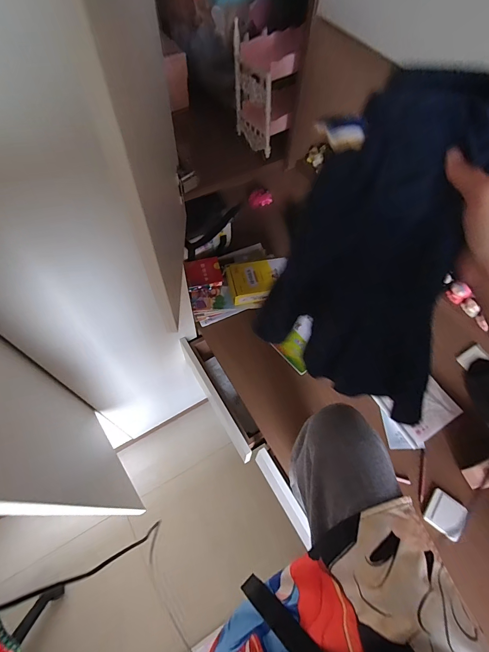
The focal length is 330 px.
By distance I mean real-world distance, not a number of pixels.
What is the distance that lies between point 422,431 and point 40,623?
5.369 ft

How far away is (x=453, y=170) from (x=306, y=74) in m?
0.44

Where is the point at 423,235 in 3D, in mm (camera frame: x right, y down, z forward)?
(170, -86, 317)

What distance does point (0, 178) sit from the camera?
21.27 inches

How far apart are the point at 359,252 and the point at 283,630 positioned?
50.6 centimetres

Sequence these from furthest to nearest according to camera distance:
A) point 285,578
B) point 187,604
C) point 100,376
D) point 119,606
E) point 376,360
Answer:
point 119,606 → point 187,604 → point 100,376 → point 285,578 → point 376,360

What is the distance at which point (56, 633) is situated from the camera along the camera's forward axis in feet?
4.49

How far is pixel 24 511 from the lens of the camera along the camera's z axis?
0.44m

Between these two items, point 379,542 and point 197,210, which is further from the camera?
point 197,210

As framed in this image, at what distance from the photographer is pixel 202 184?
1014 mm

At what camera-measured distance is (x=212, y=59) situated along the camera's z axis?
74.6 cm

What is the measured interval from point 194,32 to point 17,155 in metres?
0.47

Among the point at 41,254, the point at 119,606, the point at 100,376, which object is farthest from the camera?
the point at 119,606

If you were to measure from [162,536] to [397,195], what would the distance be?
165.4cm

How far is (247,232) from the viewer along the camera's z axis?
56.34 inches

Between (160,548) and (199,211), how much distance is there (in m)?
1.41

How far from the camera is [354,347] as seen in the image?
384 millimetres

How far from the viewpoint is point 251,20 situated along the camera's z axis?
68.4 cm

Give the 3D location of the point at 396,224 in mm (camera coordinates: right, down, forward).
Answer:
(149, -99, 327)

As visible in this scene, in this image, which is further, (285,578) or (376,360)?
(285,578)

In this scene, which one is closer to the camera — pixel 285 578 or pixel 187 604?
pixel 285 578

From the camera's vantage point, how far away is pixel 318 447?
492 millimetres

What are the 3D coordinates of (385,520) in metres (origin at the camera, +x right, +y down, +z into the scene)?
(0.176, 0.241, 0.414)
